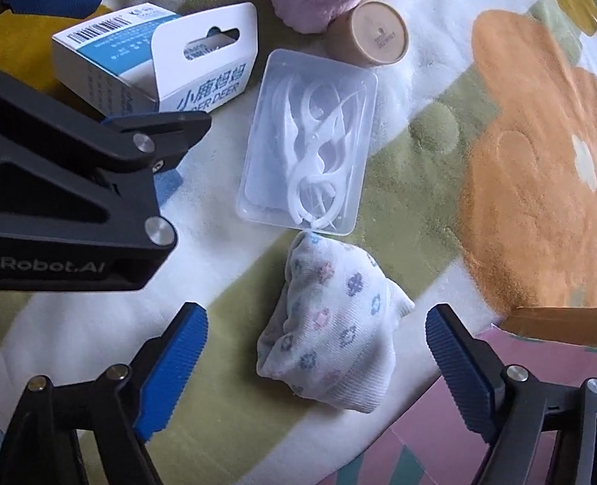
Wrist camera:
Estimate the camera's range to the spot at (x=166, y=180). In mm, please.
130
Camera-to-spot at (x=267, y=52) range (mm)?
137
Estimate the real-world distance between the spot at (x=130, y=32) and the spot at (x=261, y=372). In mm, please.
160
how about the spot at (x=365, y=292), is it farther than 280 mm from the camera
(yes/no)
no
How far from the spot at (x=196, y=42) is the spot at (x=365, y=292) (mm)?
117
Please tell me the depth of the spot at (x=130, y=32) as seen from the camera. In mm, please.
101
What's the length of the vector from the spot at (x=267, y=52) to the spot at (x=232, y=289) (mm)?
118
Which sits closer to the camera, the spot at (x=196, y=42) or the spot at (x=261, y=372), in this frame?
spot at (x=196, y=42)
